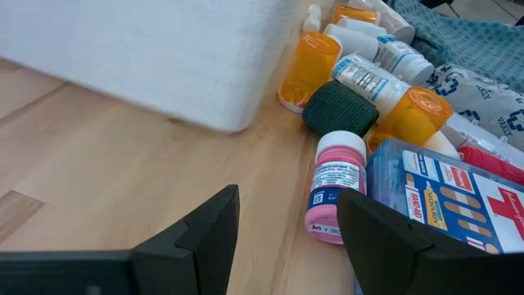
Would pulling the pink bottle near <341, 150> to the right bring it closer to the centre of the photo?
no
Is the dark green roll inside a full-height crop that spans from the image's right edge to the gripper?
yes
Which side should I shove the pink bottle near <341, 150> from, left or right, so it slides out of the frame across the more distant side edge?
right
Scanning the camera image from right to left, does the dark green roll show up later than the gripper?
no
